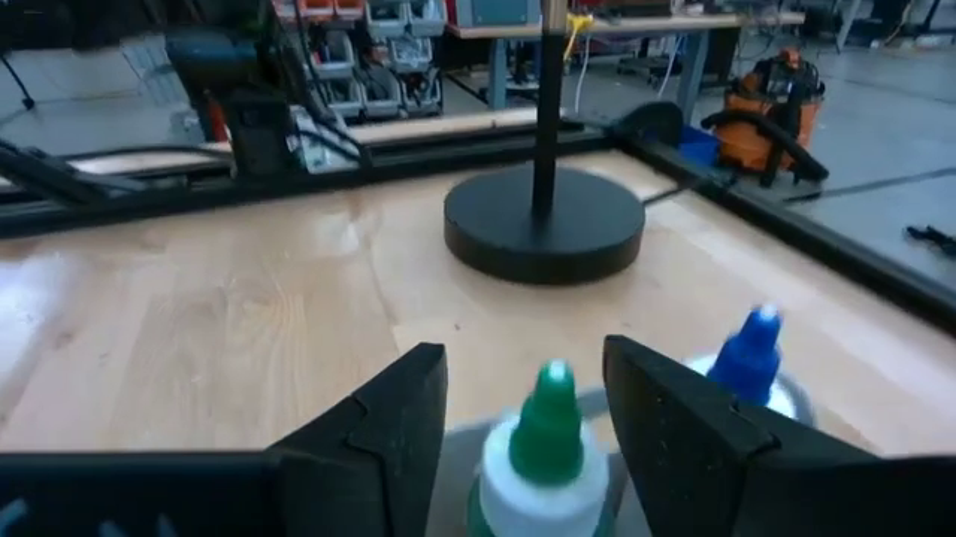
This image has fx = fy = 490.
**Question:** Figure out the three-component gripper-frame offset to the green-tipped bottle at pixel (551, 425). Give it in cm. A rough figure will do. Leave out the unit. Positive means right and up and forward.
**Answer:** (0, 0, -2)

